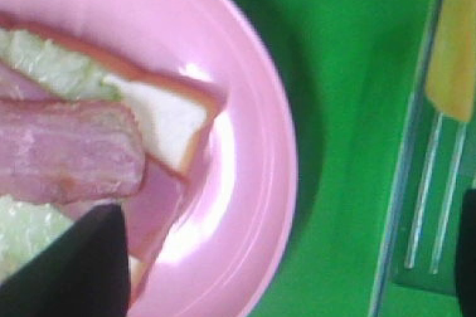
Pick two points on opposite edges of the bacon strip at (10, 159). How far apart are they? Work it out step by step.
True size ≈ 4.2 cm
Edges: (9, 194), (12, 101)
Apparent size = √((12 - 9)² + (194 - 101)²) = 93 px
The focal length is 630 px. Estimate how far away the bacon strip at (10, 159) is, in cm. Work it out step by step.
Distance = focal length · true size / apparent size = 630 · 4.2 / 93 = 28.5 cm
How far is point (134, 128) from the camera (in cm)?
26.8
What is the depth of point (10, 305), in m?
0.082
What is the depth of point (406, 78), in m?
0.282
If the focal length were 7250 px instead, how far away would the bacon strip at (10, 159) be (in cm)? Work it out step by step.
Distance = focal length · true size / apparent size = 7250 · 4.2 / 93 = 327.4 cm
